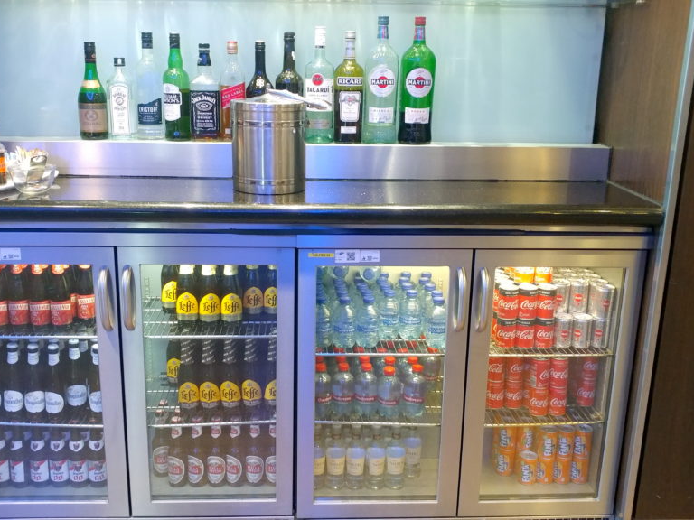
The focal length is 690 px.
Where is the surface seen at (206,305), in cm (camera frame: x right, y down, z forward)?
(-38, 12, 184)

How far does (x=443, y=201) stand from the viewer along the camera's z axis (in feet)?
5.80

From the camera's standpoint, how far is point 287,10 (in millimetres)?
2163

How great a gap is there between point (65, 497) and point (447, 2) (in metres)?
1.86

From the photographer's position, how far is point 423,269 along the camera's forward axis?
2005 millimetres

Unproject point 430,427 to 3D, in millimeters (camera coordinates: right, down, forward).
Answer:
(250, 503, 2085)

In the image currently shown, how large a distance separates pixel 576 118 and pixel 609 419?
989 mm

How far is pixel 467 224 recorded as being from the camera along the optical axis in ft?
5.64

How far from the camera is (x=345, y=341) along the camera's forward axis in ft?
6.26

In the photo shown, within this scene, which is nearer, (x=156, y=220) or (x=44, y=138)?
(x=156, y=220)

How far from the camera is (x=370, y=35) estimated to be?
7.22ft

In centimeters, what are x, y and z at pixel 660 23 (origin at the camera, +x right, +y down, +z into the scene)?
(81, -62, 181)

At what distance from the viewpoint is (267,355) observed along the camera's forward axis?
1.92 meters

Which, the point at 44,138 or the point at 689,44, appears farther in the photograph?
the point at 44,138

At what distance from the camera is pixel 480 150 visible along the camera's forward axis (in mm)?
2169

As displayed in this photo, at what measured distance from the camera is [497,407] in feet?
6.54

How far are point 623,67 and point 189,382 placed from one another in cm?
156

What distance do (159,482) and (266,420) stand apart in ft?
1.21

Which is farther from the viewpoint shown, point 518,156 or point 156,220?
point 518,156

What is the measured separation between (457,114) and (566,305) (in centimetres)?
74

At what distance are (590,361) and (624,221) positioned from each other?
44 cm
